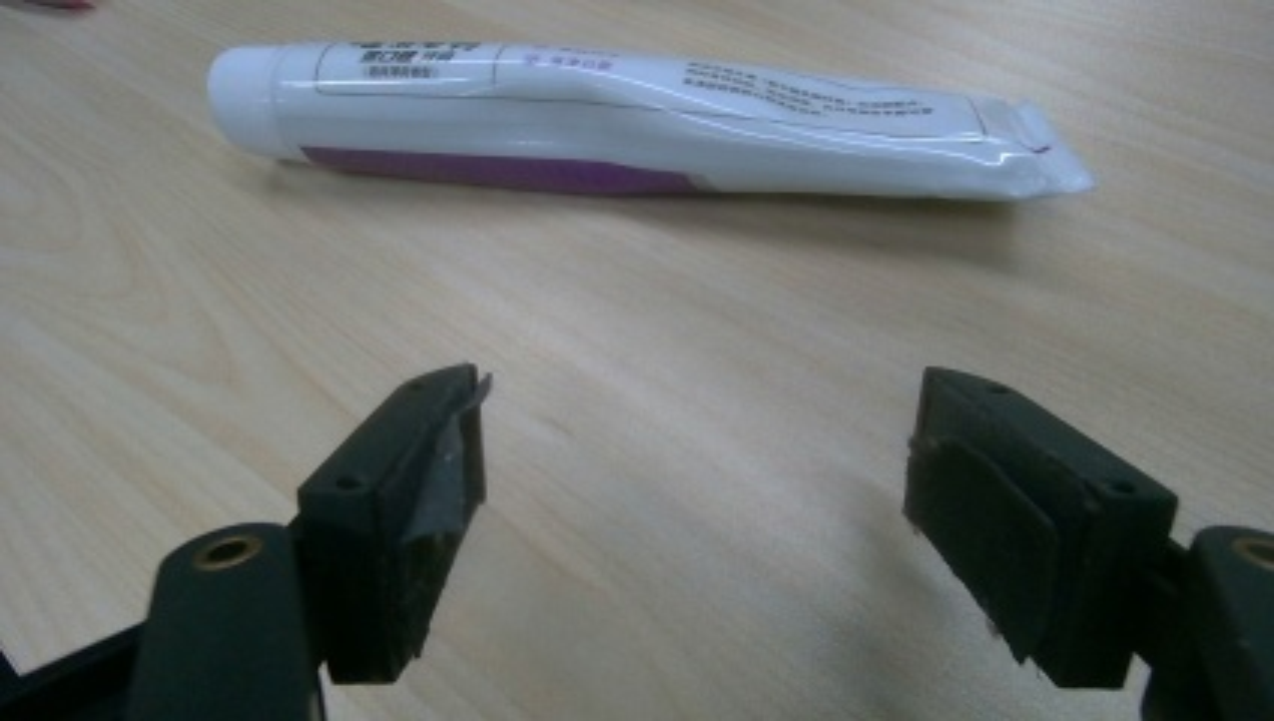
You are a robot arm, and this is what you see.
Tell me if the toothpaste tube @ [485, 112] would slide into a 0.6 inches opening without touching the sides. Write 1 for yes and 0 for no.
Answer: 0
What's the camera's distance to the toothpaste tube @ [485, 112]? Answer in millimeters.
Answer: 150 millimeters.
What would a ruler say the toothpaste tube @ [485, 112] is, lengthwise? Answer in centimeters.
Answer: 19.9 centimeters.
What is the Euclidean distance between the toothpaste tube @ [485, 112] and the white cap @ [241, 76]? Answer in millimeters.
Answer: 63 millimeters.
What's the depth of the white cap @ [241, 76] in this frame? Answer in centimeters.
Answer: 15.8 centimeters.
